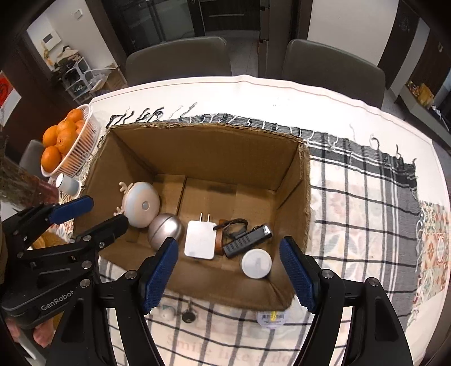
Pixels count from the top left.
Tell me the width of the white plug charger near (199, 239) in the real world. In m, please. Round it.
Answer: Around 0.04 metres
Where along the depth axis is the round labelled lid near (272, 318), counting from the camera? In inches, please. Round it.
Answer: Around 8 inches
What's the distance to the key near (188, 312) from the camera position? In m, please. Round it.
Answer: Around 0.23 metres
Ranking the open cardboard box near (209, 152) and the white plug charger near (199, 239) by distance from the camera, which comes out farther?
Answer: The white plug charger
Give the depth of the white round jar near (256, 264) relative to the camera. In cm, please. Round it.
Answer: Around 21 centimetres
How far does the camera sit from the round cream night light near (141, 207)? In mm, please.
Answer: Around 229 millimetres
